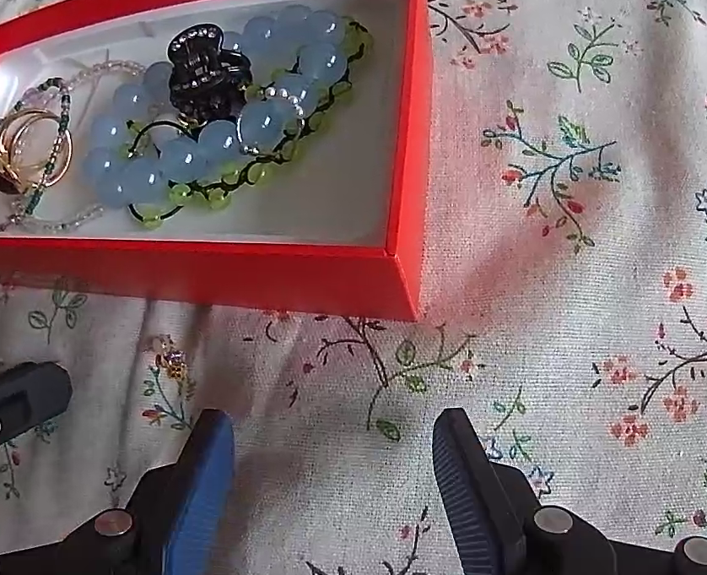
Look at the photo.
The spot at pixel (4, 173) is at a depth of 13.1 cm.
Comparing the spot at pixel (204, 191) and the spot at pixel (639, 111), the more distant object is the spot at pixel (639, 111).
The straight-line distance between the spot at pixel (639, 111) and the spot at pixel (204, 191) is 14.6 cm.
The distance of the spot at pixel (585, 124) from the spot at pixel (305, 371) is about 12.2 cm.
In the real scene, the spot at pixel (4, 173) and the spot at pixel (72, 192) are separated by 2.4 cm, point to point.
The spot at pixel (585, 124) is at a depth of 15.7 cm.
The spot at pixel (72, 192) sits 14.2 cm from the camera.
The spot at pixel (3, 382) has a depth from the camera of 13.8 cm.
